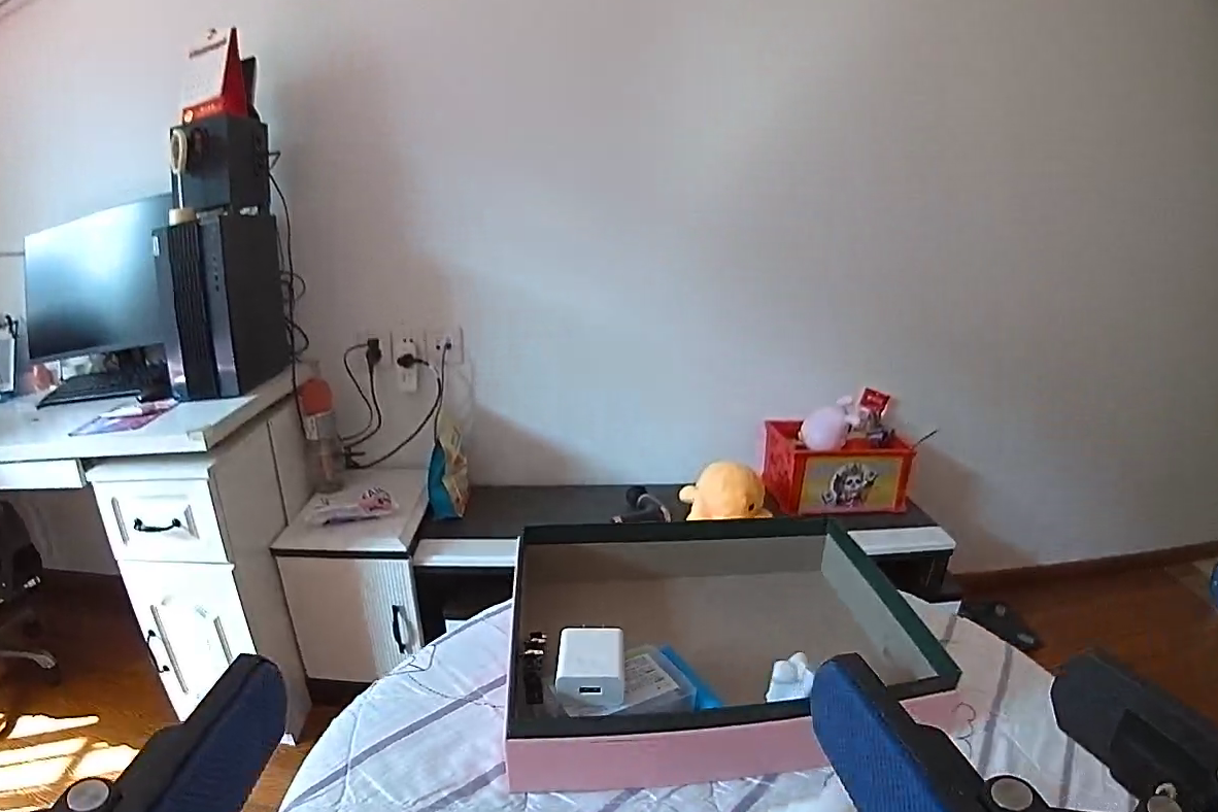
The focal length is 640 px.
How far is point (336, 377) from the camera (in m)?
1.451
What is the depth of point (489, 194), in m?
1.322
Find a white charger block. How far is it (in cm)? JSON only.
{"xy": [588, 650], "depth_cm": 37.0}
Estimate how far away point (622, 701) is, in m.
0.351
